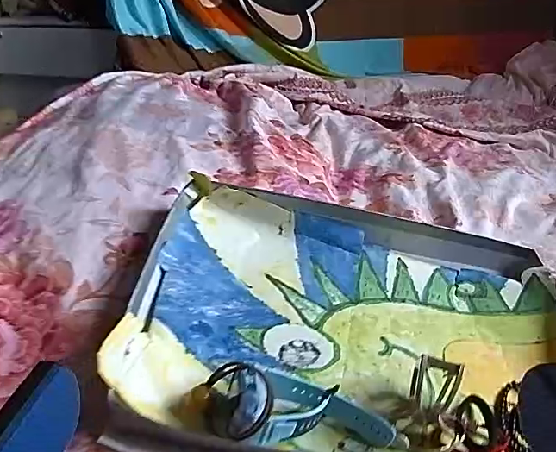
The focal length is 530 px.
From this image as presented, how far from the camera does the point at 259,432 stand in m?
0.292

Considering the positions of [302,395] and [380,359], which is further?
[380,359]

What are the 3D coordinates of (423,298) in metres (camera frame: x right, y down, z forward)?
(0.127, 0.064, 0.452)

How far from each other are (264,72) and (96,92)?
1.843 feet

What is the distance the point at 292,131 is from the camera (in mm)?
787

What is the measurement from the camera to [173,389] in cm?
33.3

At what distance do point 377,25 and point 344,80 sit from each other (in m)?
0.277

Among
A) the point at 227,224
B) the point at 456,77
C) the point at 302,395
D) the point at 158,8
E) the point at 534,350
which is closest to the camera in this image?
the point at 302,395

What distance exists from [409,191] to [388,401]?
1.475ft

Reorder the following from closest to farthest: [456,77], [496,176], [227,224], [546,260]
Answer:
[227,224]
[546,260]
[496,176]
[456,77]

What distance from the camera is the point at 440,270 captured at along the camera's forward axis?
48.3cm

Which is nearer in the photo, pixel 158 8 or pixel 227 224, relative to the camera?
pixel 227 224

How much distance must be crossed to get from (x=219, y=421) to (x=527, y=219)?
2.017ft

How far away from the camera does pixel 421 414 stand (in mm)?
350

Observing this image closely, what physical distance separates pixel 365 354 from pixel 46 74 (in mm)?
1182

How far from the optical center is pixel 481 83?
57.31 inches

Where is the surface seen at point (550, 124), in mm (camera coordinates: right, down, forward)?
(728, -270, 1274)

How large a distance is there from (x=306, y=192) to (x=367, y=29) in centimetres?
112.2

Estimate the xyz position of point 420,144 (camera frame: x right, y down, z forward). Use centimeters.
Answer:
(28.9, -16.5, 104.7)

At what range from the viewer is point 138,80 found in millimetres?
890

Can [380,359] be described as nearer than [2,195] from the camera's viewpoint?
Yes

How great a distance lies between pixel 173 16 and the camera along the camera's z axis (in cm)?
123.8

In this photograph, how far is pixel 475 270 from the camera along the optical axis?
0.489 m
